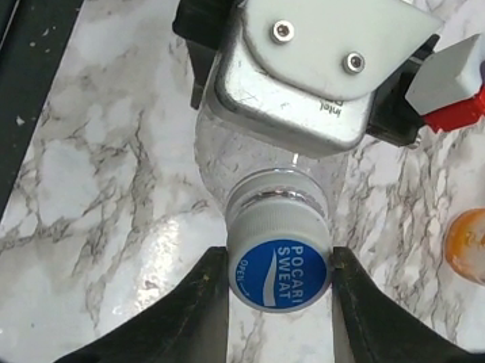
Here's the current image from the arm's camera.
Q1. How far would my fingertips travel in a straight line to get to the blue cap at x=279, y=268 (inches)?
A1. 0.3in.

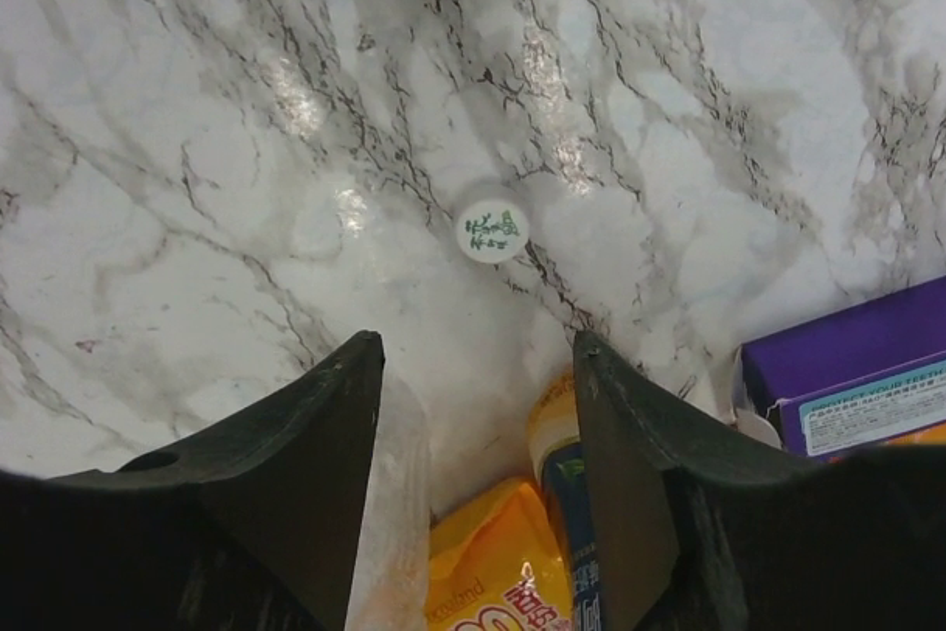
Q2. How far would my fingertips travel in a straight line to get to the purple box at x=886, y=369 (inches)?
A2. 7.8in.

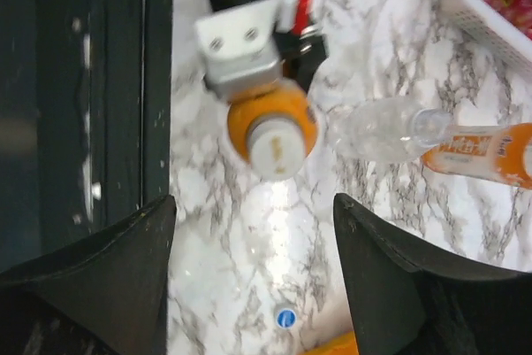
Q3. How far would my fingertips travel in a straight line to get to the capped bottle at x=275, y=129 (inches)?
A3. 1.8in.

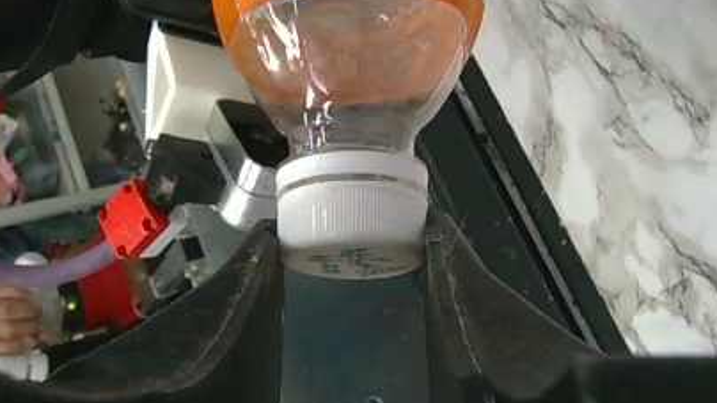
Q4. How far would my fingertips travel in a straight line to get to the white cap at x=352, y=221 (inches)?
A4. 1.0in.

